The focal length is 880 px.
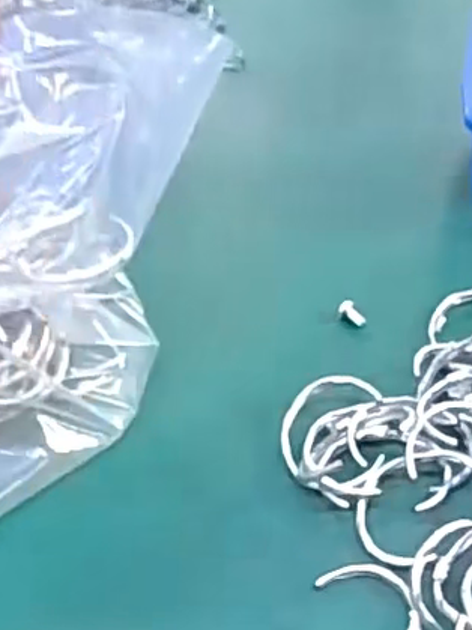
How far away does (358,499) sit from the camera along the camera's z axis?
16.94 inches

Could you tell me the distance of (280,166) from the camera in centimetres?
65.7

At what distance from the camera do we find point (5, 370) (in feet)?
1.609

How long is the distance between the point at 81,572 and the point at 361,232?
28.6 cm

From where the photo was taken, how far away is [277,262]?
57.7cm

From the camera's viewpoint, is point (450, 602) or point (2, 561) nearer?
point (450, 602)

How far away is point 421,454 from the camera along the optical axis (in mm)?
438

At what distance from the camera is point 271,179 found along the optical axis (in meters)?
0.646

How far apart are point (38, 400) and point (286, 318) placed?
154 mm

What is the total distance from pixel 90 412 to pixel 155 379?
0.148 ft

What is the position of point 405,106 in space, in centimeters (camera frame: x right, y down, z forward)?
(12.9, -15.8, 69.1)

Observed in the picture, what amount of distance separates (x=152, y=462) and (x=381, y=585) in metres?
0.144

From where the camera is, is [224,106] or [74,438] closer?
[74,438]

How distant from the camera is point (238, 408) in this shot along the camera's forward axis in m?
0.493

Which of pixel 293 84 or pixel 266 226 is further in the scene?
pixel 293 84

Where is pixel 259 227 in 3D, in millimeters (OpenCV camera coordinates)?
(16, -58, 606)

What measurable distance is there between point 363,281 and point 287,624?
9.31 inches

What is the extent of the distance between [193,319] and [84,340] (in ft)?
0.219

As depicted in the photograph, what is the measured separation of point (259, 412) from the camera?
489mm

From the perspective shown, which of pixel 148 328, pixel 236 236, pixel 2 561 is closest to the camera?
pixel 2 561

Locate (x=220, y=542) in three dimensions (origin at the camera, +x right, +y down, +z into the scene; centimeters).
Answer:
(-0.8, 11.2, 43.2)

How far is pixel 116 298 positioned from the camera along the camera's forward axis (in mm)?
554

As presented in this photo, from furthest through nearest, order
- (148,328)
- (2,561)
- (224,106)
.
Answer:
1. (224,106)
2. (148,328)
3. (2,561)
